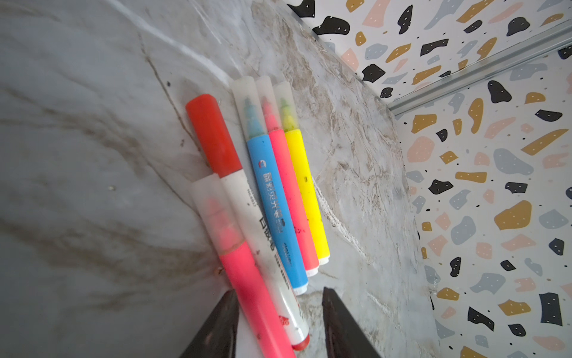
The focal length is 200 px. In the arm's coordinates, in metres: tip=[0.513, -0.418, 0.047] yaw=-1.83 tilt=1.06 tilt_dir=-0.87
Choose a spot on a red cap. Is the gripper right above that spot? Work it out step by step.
Red cap: pixel (203, 109)
Where the gripper would land: (259, 301)
Offset right in the picture ≈ -0.043 m
Offset up in the picture ≈ 0.084 m
Picture right, in the arm's axes = (cos(yaw), sin(yaw)) = (cos(-1.83), sin(-1.83)) = (-0.256, -0.967)
Picture up, in the arm's axes = (-sin(yaw), cos(yaw)) = (0.967, -0.256)
Move = offset right × picture right + offset up × picture up = -0.043 × (-0.256, -0.967) + 0.084 × (0.967, -0.256) = (0.092, 0.020) m
New position = tip + move = (0.513, -0.418) + (0.092, 0.020) = (0.605, -0.398) m
Distance to move = √(0.092² + 0.020²) = 0.094 m
Lined up (within 0.02 m)? 0.094 ≥ 0.02, so no
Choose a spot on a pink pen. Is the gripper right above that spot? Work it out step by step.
Pink pen: pixel (207, 189)
Where the gripper would land: (259, 301)
Offset right in the picture ≈ -0.033 m
Offset up in the picture ≈ 0.049 m
Picture right, in the arm's axes = (cos(yaw), sin(yaw)) = (cos(-1.83), sin(-1.83)) = (-0.256, -0.967)
Picture up, in the arm's axes = (-sin(yaw), cos(yaw)) = (0.967, -0.256)
Move = offset right × picture right + offset up × picture up = -0.033 × (-0.256, -0.967) + 0.049 × (0.967, -0.256) = (0.056, 0.019) m
New position = tip + move = (0.513, -0.418) + (0.056, 0.019) = (0.569, -0.399) m
Distance to move = √(0.056² + 0.019²) = 0.059 m
Lined up (within 0.02 m)? 0.059 ≥ 0.02, so no
